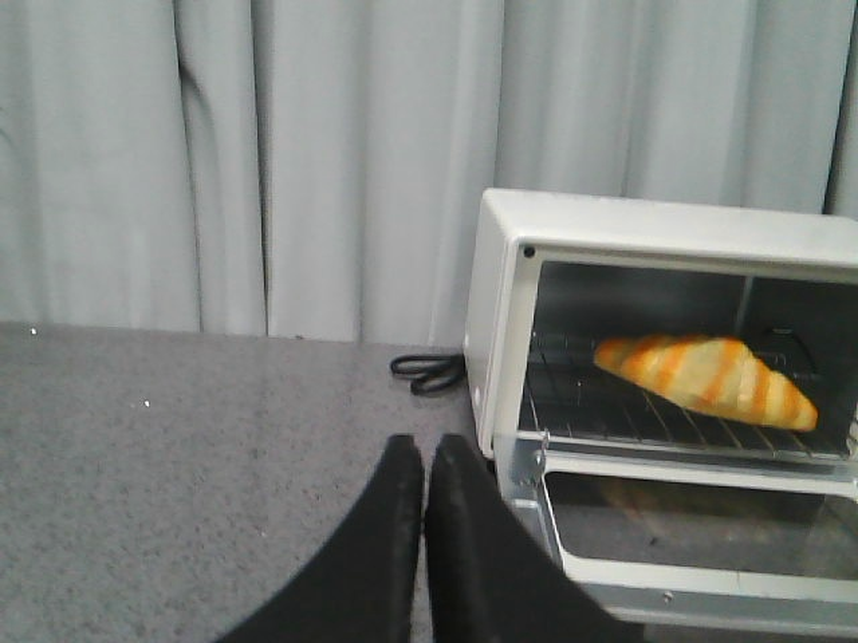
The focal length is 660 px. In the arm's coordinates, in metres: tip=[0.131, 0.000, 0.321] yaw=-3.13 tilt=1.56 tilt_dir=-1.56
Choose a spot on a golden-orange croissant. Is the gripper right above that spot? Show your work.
Golden-orange croissant: at (711, 375)
Where the gripper would land: below the picture
Offset right in the picture: about 0.217 m
Offset up in the picture: about 0.319 m
Picture right, in the arm's axes = (cos(yaw), sin(yaw)) = (cos(-3.13), sin(-3.13)) = (-1.000, -0.012)
Picture up, in the arm's axes = (-sin(yaw), cos(yaw)) = (0.012, -1.000)
Move = offset right * picture right + offset up * picture up = 0.217 * (-1.000, -0.012) + 0.319 * (0.012, -1.000) = (-0.213, -0.322) m
Target = tip + move = (0.131, 0.000) + (-0.213, -0.322) = (-0.082, -0.322) m
Length of the move = sqrt((-0.213)^2 + (-0.322)^2) = 0.386 m
Lined up (within 0.02 m)? 0.386 >= 0.02, so no
